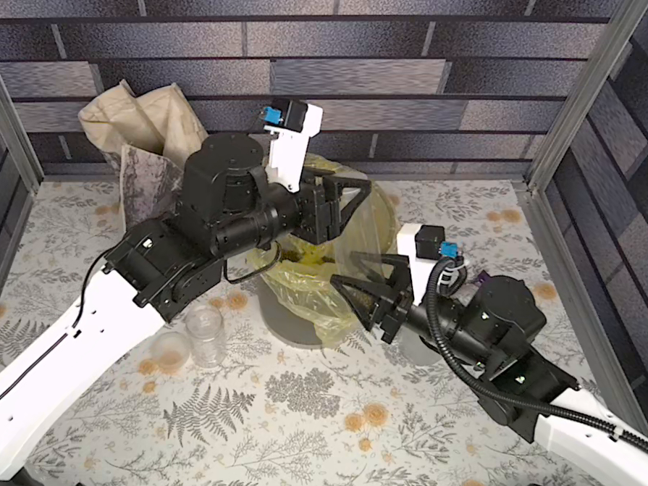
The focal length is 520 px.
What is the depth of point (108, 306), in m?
0.443
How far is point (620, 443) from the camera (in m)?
0.494
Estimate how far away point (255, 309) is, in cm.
100.1
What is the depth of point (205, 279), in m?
0.474
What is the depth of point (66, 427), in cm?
87.4
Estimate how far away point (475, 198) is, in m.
1.200
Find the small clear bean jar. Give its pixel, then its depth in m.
(209, 346), 0.939 m
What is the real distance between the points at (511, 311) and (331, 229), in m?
0.202
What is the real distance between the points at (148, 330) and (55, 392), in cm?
8.8
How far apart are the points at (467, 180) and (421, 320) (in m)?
0.715
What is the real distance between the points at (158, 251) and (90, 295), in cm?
6.8
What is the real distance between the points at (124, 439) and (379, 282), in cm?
49.9
